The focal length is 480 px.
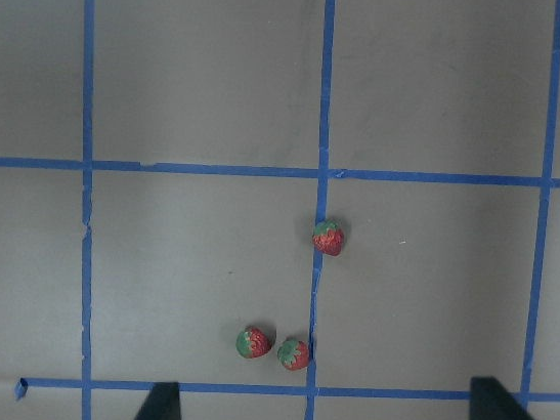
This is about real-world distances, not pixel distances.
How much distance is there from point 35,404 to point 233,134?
1.181 ft

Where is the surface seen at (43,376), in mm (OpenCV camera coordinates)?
(-253, 178, 508)

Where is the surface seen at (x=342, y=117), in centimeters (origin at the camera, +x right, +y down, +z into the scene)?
(6.4, -9.5, 48.9)

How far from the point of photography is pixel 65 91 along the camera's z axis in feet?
1.59

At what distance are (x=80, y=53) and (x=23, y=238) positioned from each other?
19.8cm

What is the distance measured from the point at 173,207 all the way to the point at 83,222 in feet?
0.31

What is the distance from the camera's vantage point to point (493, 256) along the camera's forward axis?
50.1 cm

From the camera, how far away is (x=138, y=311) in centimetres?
50.3

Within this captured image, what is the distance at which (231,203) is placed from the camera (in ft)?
1.63

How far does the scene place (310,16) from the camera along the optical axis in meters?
0.48

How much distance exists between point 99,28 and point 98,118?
0.09 meters

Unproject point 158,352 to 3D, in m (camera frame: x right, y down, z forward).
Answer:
(-0.130, 0.153, 0.507)

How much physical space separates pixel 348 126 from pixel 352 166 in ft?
0.14

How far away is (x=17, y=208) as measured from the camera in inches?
19.44

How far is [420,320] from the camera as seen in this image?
0.51 metres

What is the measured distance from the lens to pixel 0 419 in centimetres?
51.1

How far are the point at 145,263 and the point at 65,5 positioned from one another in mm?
271

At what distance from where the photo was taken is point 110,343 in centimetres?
50.5
